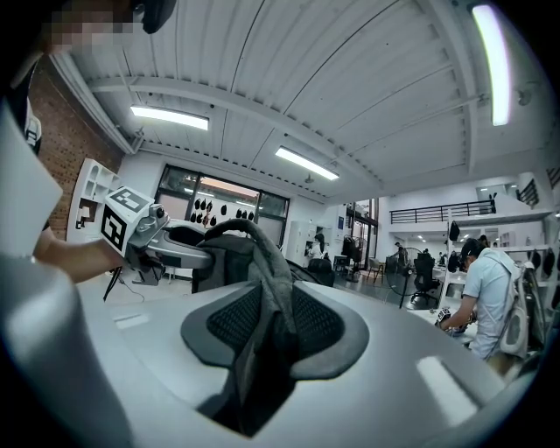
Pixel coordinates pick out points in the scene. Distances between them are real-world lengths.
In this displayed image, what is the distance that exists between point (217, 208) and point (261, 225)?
1275 mm

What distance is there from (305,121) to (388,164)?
1.767 metres

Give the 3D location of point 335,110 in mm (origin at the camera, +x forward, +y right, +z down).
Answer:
(1305, 697, -1330)

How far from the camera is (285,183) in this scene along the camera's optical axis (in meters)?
3.727

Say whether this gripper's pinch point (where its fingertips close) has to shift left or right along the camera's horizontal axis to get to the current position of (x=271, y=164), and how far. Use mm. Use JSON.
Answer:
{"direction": "left", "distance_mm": 172}

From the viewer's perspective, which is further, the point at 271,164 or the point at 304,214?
the point at 304,214

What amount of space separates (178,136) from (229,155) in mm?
1164

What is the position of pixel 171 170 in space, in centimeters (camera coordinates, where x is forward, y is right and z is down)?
(279.1, -282.5, -124.0)

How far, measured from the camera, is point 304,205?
4062mm

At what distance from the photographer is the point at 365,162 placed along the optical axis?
84.38 inches

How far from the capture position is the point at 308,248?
3.371 meters

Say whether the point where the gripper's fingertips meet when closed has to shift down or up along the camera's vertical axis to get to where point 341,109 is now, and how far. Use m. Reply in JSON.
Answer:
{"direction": "up", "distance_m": 1.381}

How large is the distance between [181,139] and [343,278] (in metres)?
5.916

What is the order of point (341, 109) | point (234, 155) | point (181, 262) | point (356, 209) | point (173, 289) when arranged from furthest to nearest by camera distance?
point (356, 209)
point (234, 155)
point (173, 289)
point (341, 109)
point (181, 262)

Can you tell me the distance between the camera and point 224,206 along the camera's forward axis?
3.340 meters

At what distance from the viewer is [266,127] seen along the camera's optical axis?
1.805 m

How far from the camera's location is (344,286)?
3.195 meters

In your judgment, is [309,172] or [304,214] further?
[304,214]

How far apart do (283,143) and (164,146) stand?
2836mm

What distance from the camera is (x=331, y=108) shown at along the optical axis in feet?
4.261

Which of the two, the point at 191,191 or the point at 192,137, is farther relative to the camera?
the point at 191,191

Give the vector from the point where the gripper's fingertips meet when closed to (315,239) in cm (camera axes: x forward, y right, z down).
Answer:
(336.7, 97.7, 54.0)

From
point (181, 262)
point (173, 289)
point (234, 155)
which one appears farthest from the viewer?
point (234, 155)

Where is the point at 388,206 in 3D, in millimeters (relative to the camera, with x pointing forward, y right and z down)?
(6509, 6415, -670)

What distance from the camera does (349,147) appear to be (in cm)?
188.7

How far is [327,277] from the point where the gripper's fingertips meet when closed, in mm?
1724

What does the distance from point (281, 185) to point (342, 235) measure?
2.968 m
